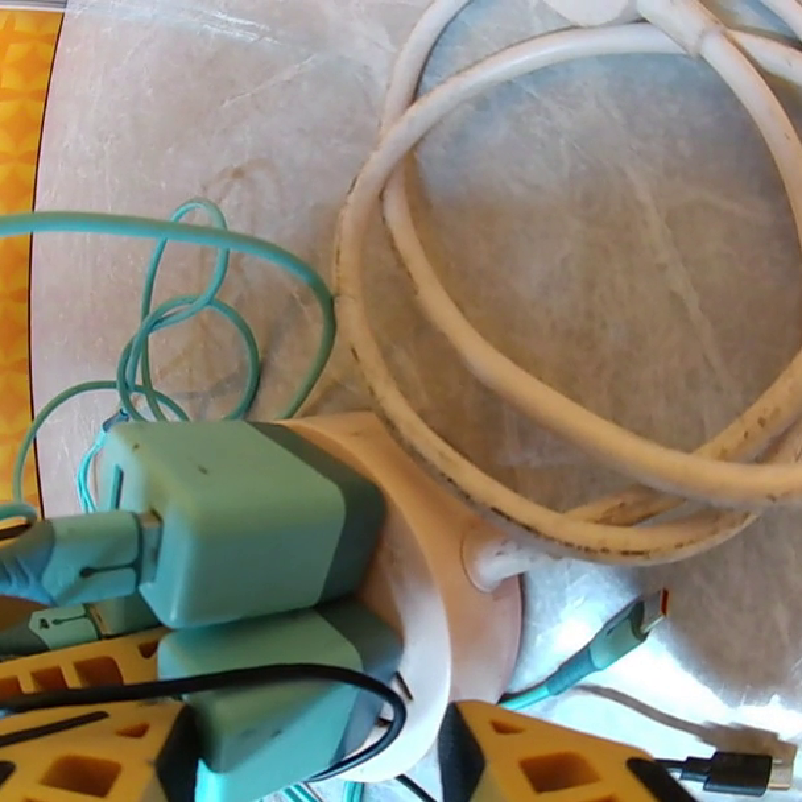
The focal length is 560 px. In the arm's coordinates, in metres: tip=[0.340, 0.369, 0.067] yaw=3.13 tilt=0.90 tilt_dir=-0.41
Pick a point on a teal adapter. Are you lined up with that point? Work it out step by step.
Teal adapter: pixel (269, 528)
Where the gripper would land if lowered straight down: (388, 678)
Error right in the picture ≈ -0.013 m
Error up in the picture ≈ 0.031 m
Picture right, in the arm's axes = (cos(yaw), sin(yaw)) = (cos(3.13), sin(3.13)) = (-1.000, 0.012)
Picture up, in the arm's axes = (-sin(yaw), cos(yaw)) = (-0.012, -1.000)
Move = error right × picture right + error up × picture up = -0.013 × (-1.000, 0.012) + 0.031 × (-0.012, -1.000) = (0.013, -0.031) m
Target = tip + move = (0.340, 0.369) + (0.013, -0.031) = (0.353, 0.338) m
Length of the move = √(0.013² + (-0.031)²) = 0.034 m
Lined up (within 0.02 m)? 0.034 ≥ 0.02, so no
